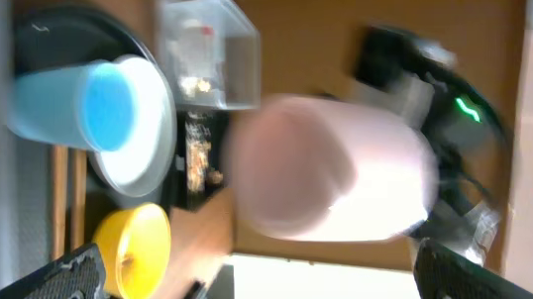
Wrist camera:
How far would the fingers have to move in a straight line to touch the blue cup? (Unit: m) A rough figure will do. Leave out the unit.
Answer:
0.22
